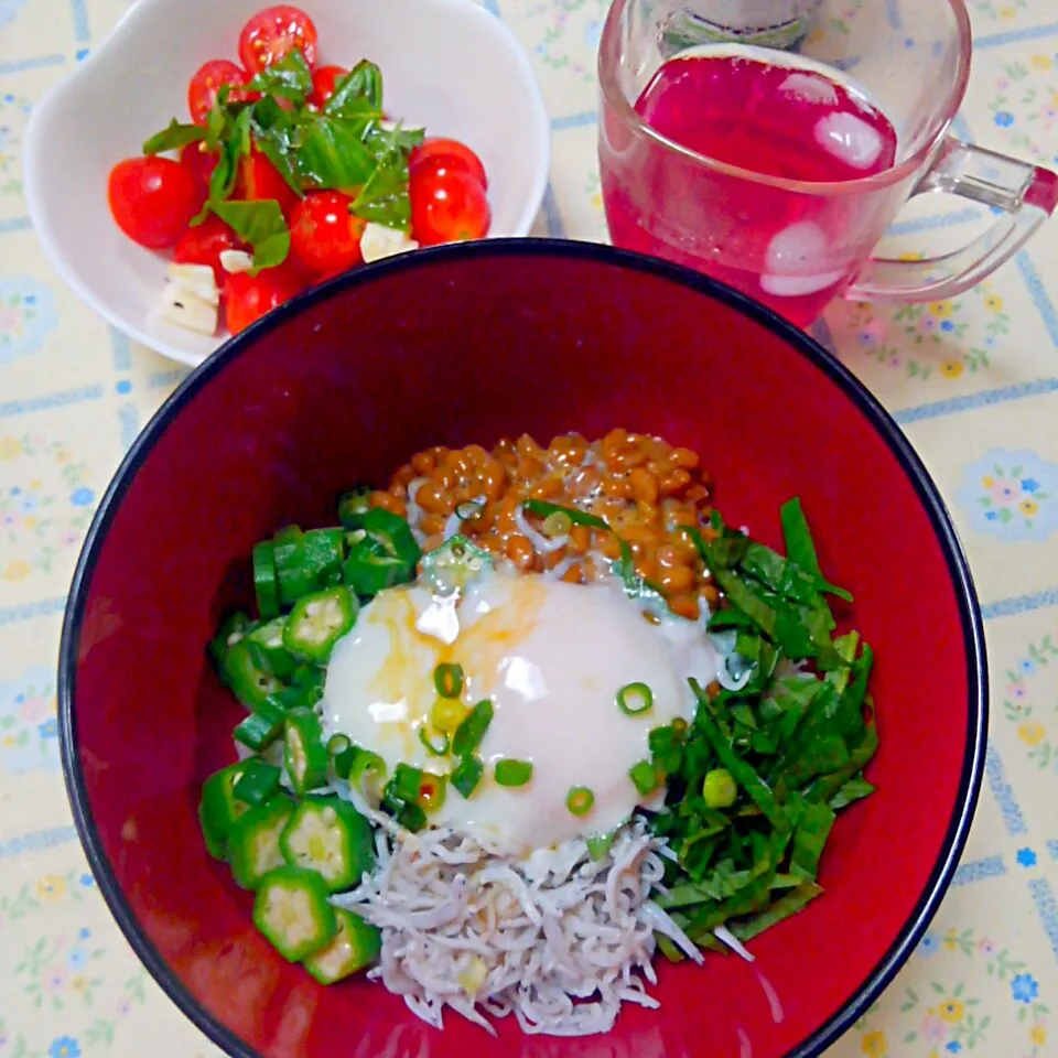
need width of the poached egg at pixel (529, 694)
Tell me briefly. About 57 millimetres across.
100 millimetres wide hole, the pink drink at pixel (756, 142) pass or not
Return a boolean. true
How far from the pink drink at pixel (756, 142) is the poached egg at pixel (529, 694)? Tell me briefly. Somewhere around 136 millimetres.
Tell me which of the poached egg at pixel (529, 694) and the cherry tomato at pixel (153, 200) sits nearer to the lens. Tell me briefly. The poached egg.
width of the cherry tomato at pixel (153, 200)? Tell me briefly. 23 millimetres or so.
